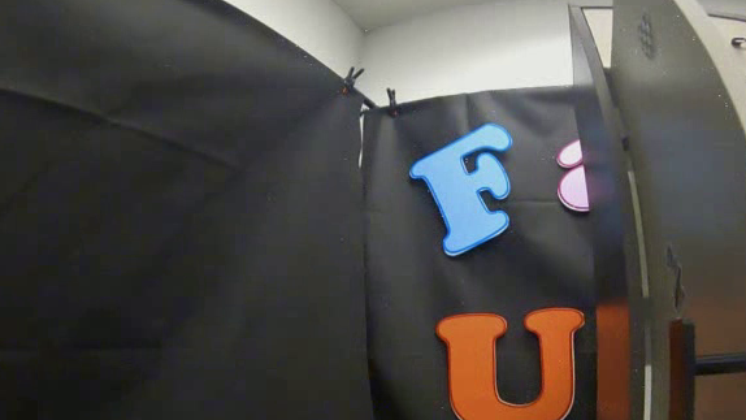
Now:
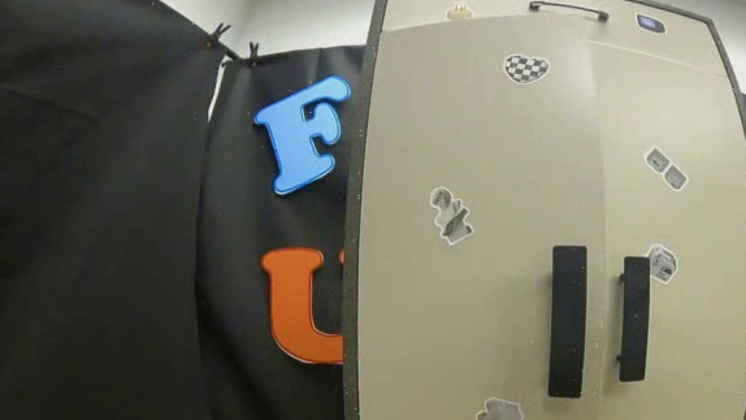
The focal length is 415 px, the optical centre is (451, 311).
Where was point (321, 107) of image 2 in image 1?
[483, 157]
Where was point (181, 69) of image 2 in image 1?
[322, 115]
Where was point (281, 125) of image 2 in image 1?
[441, 179]
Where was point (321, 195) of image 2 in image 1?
[499, 255]
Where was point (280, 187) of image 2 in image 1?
[450, 248]
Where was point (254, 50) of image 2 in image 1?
[391, 97]
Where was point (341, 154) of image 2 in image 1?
[514, 209]
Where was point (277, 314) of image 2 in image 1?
[457, 385]
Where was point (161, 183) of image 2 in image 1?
[321, 244]
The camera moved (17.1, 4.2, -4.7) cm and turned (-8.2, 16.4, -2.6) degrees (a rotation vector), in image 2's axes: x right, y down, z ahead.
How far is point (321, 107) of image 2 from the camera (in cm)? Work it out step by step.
Same point in image 1: (483, 157)
Lens distortion: too large to triangulate
Depth ≈ 91.0 cm
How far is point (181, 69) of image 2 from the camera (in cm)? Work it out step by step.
Same point in image 1: (322, 115)
Lens distortion: too large to triangulate
Depth ≈ 66.4 cm
